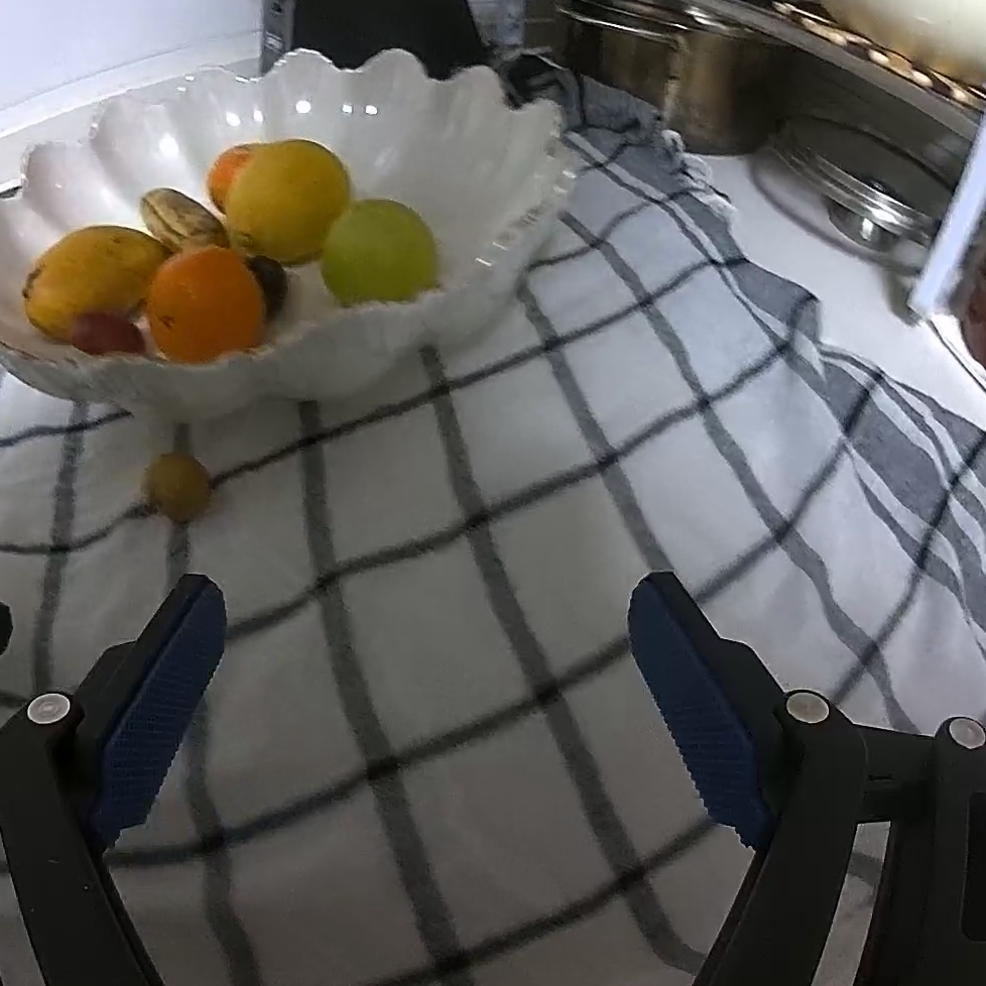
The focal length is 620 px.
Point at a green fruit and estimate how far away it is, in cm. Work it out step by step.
Pixel: (380, 252)
Opposite edges: (322, 255), (435, 246)
Apparent span = √((435 - 322)² + (255 - 246)²) = 113 px
Real span ≈ 4.6 cm
Depth = focal length · real span / apparent span = 620 · 4.6 / 113 = 25.2 cm
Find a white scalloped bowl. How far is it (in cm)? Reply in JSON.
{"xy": [487, 170], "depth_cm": 29.4}
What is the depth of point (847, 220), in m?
0.338
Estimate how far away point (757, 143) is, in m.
0.404
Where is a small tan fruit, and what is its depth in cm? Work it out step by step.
Pixel: (173, 484)
Opposite edges: (152, 461), (202, 511)
Apparent span = √((202 - 152)² + (511 - 461)²) = 71 px
Real span ≈ 2.4 cm
Depth = focal length · real span / apparent span = 620 · 2.4 / 71 = 21.0 cm
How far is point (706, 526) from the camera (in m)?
0.198
